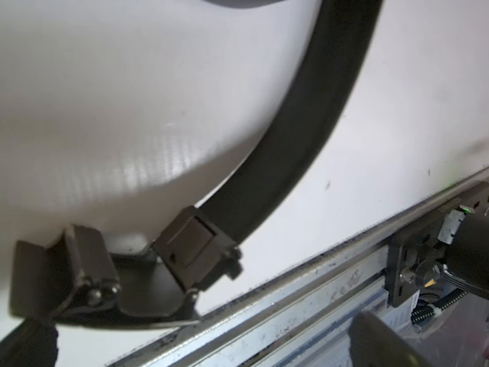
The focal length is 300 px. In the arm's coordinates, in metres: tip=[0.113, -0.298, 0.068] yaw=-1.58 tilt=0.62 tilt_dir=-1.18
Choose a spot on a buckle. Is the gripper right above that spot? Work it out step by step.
Buckle: pixel (190, 247)
Where the gripper would land: (140, 247)
Error right in the picture ≈ 0.015 m
Error up in the picture ≈ 0.005 m
Picture right, in the arm's axes = (cos(yaw), sin(yaw)) = (cos(-1.58), sin(-1.58)) = (-0.009, -1.000)
Picture up, in the arm's axes = (-sin(yaw), cos(yaw)) = (1.000, -0.009)
Move = error right · picture right + error up · picture up = 0.015 · (-0.009, -1.000) + 0.005 · (1.000, -0.009) = (0.005, -0.015) m
Goal = tip + move = (0.113, -0.298) + (0.005, -0.015) = (0.118, -0.313) m
Length of the move = √(0.005² + (-0.015)²) = 0.016 m
Lined up (within 0.02 m)? 0.016 < 0.02, so yes
